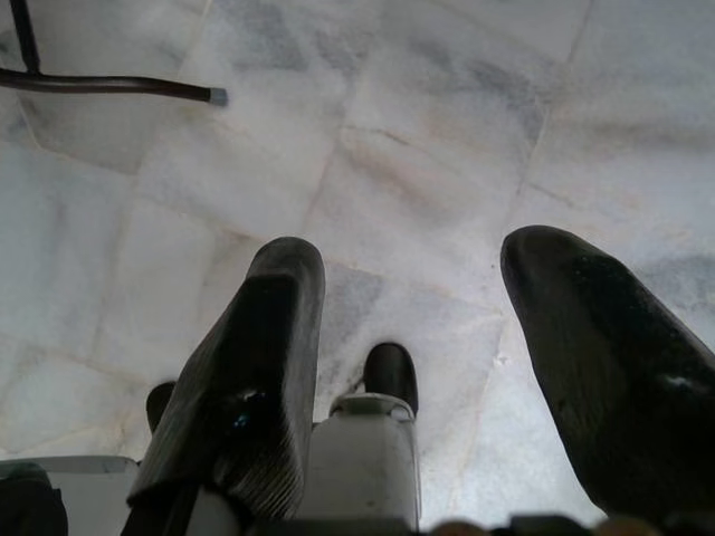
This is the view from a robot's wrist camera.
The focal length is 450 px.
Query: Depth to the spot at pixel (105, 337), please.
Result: 66.2 cm
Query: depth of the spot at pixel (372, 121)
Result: 66.4 cm
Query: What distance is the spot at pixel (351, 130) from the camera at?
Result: 66.5 cm
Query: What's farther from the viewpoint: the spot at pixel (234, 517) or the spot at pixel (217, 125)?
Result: the spot at pixel (217, 125)
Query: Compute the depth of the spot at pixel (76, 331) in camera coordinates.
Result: 66.6 cm
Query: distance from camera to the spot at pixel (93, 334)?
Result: 66.4 cm
